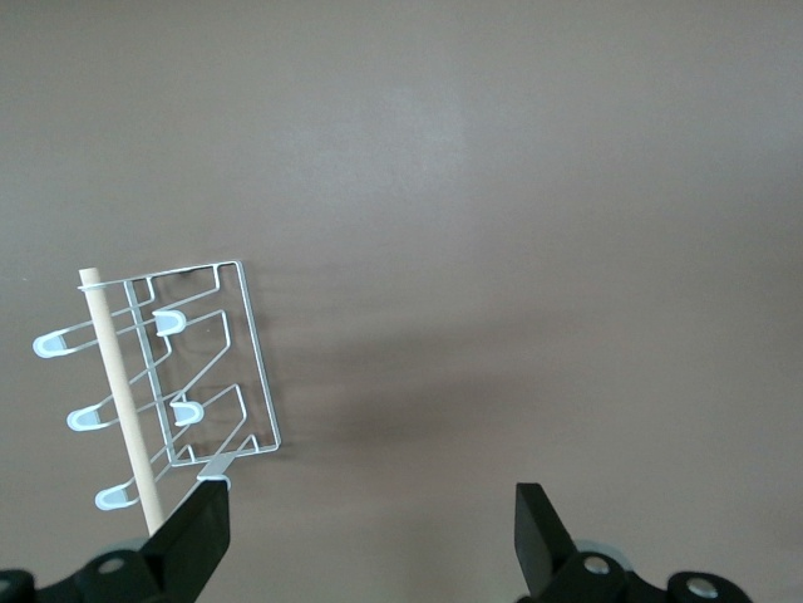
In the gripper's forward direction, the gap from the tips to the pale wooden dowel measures 0.219 metres.
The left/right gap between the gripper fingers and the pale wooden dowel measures 0.233 metres to the left.
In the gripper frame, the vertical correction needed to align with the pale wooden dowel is 0.052 metres up.
